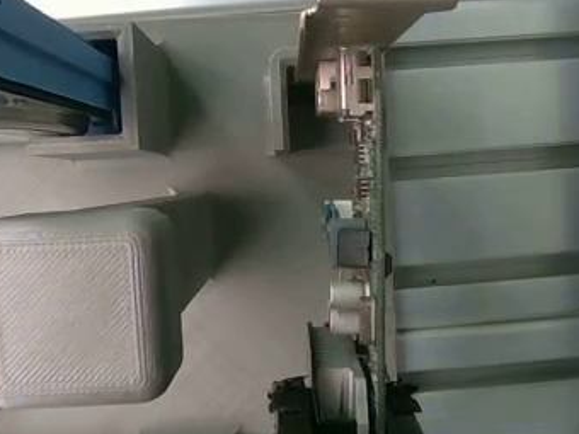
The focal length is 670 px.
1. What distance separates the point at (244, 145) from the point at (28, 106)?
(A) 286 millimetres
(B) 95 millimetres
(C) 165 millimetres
(B)
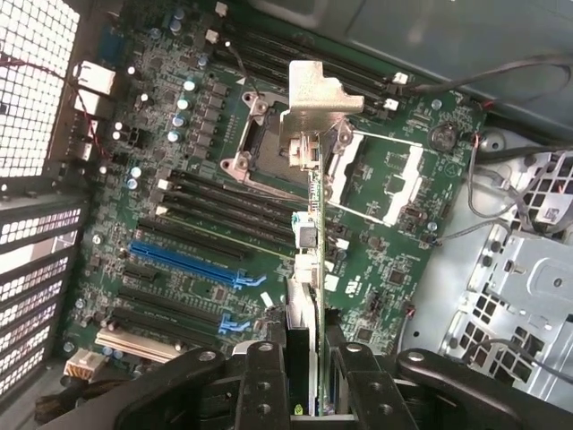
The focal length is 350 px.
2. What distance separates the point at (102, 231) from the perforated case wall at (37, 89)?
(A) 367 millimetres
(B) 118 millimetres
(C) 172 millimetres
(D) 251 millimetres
(B)
